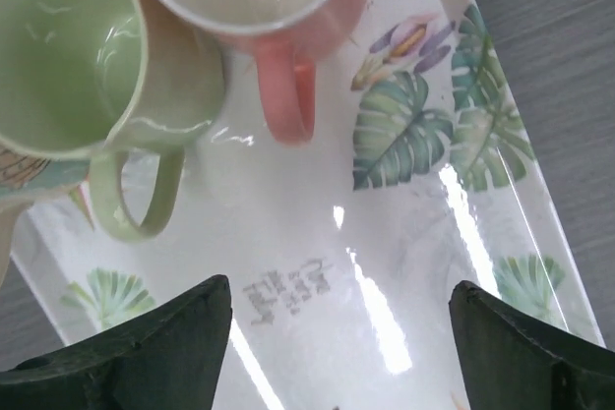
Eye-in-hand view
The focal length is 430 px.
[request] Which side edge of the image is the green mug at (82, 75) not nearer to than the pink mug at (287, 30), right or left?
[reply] right
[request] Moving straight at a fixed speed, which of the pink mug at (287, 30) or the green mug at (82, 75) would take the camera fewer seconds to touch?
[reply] the pink mug
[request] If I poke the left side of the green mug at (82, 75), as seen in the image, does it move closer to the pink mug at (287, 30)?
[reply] yes
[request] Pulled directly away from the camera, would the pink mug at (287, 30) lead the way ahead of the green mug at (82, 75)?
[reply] no
